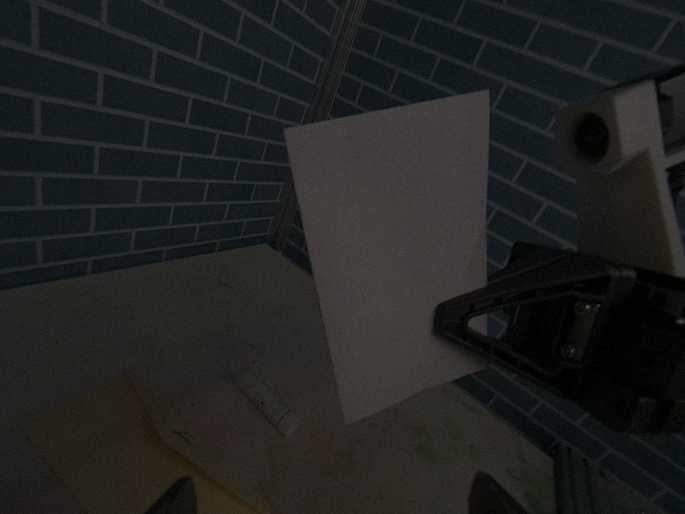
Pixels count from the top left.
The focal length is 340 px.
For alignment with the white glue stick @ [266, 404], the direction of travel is left.
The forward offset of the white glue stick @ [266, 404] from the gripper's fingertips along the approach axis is 25.5 centimetres.
